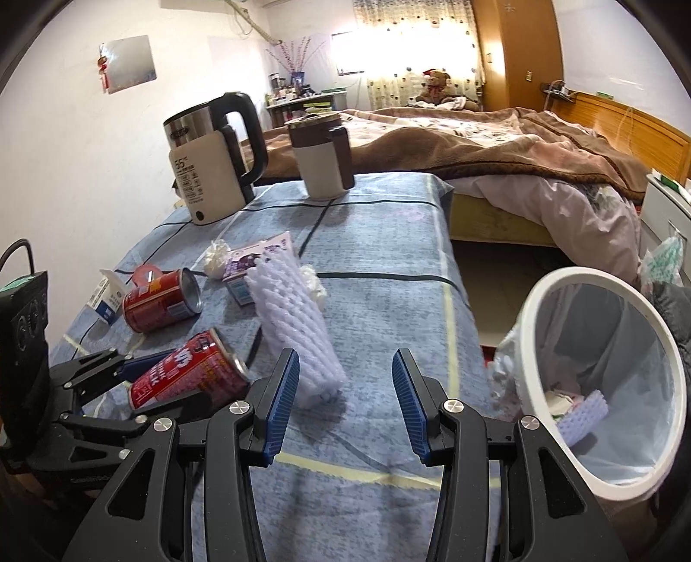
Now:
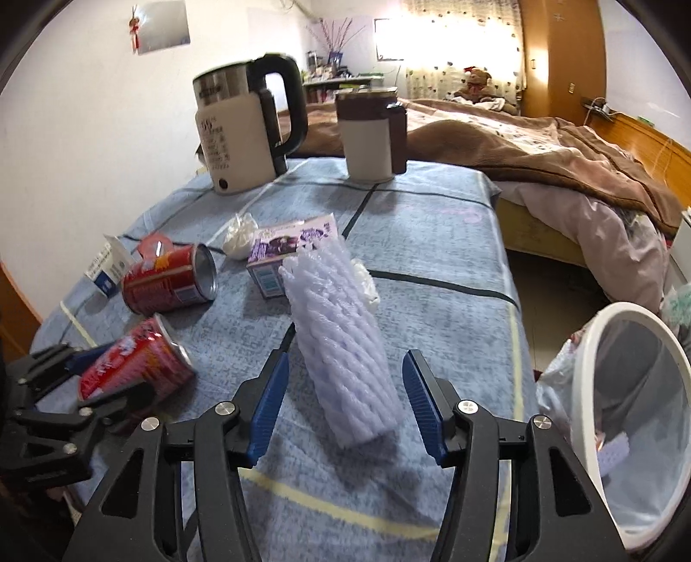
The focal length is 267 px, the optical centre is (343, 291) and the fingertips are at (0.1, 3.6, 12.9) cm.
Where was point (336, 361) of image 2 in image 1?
[287, 337]
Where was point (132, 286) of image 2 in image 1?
[132, 309]
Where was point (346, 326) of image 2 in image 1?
[292, 311]
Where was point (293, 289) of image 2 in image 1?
[256, 291]
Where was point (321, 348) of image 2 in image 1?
[277, 330]
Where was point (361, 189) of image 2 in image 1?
[319, 206]
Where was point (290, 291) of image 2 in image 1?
[253, 292]
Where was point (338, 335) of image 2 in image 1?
[287, 317]
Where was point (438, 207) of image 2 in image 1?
[385, 212]
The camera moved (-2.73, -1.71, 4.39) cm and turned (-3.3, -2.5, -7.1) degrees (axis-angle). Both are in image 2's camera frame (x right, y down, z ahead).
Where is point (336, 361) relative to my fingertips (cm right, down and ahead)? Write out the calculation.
Same point in image 1: (287, 337)
Lens distortion: small
Without the rotation = (287, 337) rotated by (3.3, 2.5, 7.1) degrees = (295, 315)
Disparity in y = 315 − 361 = -46 px
Pixels from centre = 315 − 291 = 24 px
Depth = (focal length × move down − pixels from centre × move ahead) / disparity = (267 × (-1.71) − 24 × 4.39) / (-46) = (-456.57 − 105.36) / (-46) = -561.93 / (-46) = 12.2 cm
Right of the camera = (x − centre x) × depth / focal length = (336 − 343) × 12.2 / 267 = -0.3 cm
Down from the camera = (y − centre y) × depth / focal length = (361 − 291) × 12.2 / 267 = 3.2 cm
Offset = (right, down, depth) − fingertips = (-0.3, 3.2, 12.2) − (0.1, 3.6, 12.9) = (-0.4, -0.4, -0.7) cm
Between the fingers? yes
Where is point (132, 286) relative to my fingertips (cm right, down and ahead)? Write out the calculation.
Same point in image 1: (132, 309)
Lens distortion: too large to triangulate
Depth by eye ≈ 17.5 cm
Right of the camera ≈ -18.1 cm
Down from the camera ≈ -0.4 cm
Offset = (right, down, depth) − fingertips = (-18.1, -0.4, 17.5) − (0.1, 3.6, 12.9) = (-18.2, -4.0, 4.6) cm
Between the fingers? no
